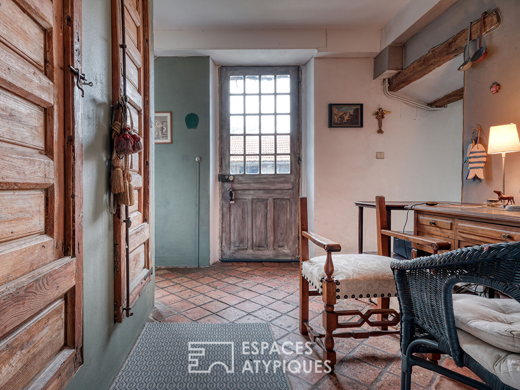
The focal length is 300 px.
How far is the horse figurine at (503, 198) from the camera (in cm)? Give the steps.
Edge pixels: (493, 192), (514, 200)
True size: about 14.7 cm
Size in the image = sqrt((514 - 493)^2 + (200 - 192)^2) = 22 px
Depth = focal length * true size / size in the image = 300 * 14.7 / 22 = 200.5 cm
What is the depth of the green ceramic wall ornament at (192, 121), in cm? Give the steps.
Edge pixels: (191, 112), (191, 128)
True size: about 20.4 cm
Size in the image = 128 - 112 = 16 px
Depth = focal length * true size / size in the image = 300 * 20.4 / 16 = 382.5 cm
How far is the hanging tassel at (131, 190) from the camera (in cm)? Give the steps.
Edge pixels: (130, 172), (131, 205)
True size: about 17.5 cm
Size in the image = sqrt((131 - 130)^2 + (205 - 172)^2) = 33 px
Depth = focal length * true size / size in the image = 300 * 17.5 / 33 = 159.1 cm
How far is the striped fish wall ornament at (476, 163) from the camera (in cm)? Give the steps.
Edge pixels: (480, 143), (478, 178)
True size: about 27.7 cm
Size in the image = sqrt((480 - 478)^2 + (178 - 143)^2) = 35 px
Depth = focal length * true size / size in the image = 300 * 27.7 / 35 = 237.4 cm
